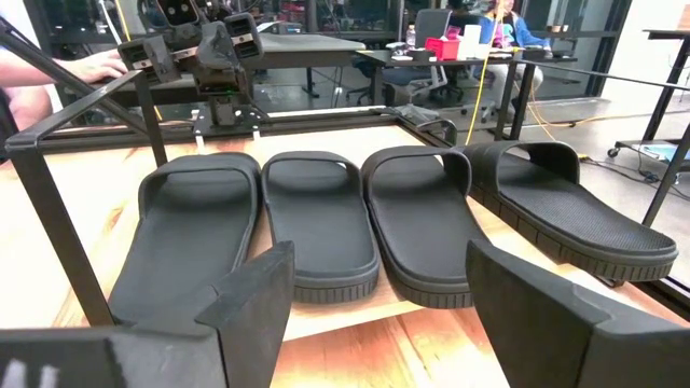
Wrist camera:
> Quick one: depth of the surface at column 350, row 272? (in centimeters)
around 24 centimeters
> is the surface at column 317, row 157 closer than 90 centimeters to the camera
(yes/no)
yes
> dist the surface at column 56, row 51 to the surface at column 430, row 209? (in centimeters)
around 376 centimeters
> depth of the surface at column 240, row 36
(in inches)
around 20 inches
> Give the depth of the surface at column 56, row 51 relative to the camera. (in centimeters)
around 285 centimeters
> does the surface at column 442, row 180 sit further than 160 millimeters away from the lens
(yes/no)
yes
